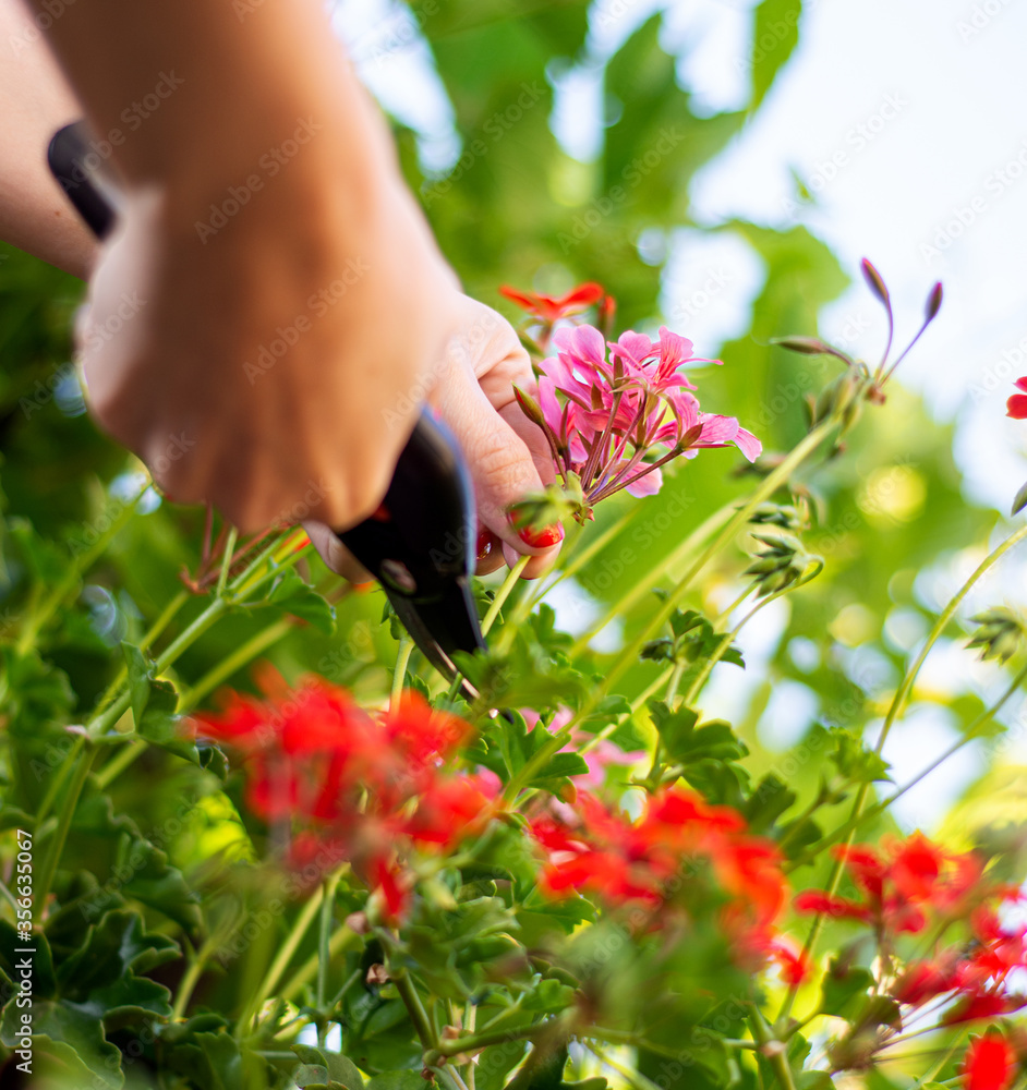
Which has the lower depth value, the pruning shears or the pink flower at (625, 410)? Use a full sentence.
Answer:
Between the pink flower at (625, 410) and the pruning shears, the nearer to the camera turns out to be the pruning shears.
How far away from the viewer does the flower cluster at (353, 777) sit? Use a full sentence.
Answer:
Along the camera's viewing axis, the flower cluster at (353, 777) is 31.6 centimeters out.
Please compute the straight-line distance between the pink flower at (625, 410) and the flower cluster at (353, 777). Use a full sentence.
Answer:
As the crow flies, the pink flower at (625, 410) to the flower cluster at (353, 777) is 14.7 centimeters.
